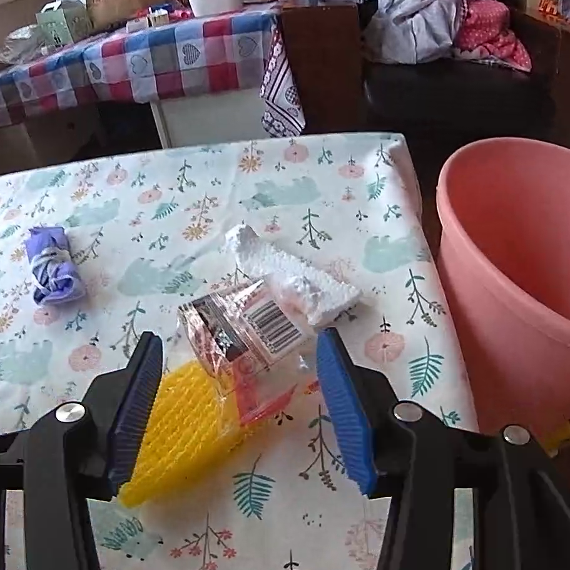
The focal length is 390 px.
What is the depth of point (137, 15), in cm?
113.8
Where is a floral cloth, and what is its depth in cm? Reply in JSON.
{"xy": [269, 545], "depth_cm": 12.7}
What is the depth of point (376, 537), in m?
0.120
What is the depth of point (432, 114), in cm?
82.1
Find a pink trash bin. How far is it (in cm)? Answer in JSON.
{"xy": [565, 280], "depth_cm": 28.3}
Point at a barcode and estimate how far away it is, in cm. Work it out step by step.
Location: (269, 323)
Edge pixels: (260, 306), (288, 347)
Size in pixels = sqrt((288 - 260)^2 + (347 - 306)^2) = 50 px
Physical size ≈ 2.2 cm
Distance from the camera = focal length * physical size / size in pixels = 390 * 2.2 / 50 = 17.2 cm
